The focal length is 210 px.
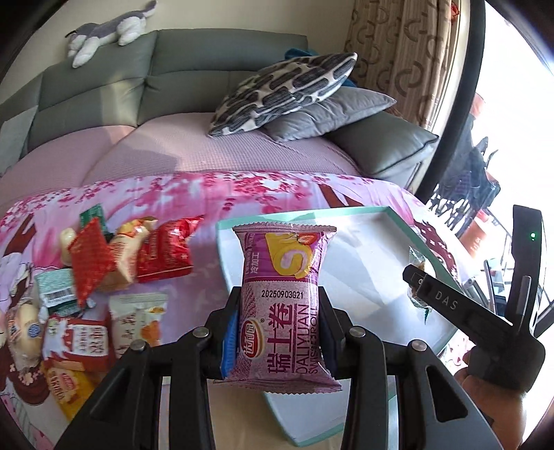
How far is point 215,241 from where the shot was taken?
0.822 feet

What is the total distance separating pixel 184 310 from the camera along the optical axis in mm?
181

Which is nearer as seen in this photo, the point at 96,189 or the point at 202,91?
the point at 96,189

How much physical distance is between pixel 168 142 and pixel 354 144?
0.51 metres

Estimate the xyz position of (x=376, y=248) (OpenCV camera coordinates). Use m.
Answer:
(0.149, 0.014, 0.291)

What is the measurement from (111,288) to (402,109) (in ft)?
3.48

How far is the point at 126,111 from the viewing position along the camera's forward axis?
630 mm

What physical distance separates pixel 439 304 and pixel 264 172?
364 mm

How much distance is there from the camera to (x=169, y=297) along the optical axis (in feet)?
0.61

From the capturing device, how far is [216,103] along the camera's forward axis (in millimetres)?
743

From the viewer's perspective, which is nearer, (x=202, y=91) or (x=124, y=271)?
(x=124, y=271)

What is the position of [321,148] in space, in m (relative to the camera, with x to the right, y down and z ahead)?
(0.127, -0.250, 0.544)

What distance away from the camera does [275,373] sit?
0.08 metres

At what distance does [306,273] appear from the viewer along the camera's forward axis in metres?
0.10

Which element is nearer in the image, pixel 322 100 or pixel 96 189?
pixel 96 189

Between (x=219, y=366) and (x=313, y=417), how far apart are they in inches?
5.12

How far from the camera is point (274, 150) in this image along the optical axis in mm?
474
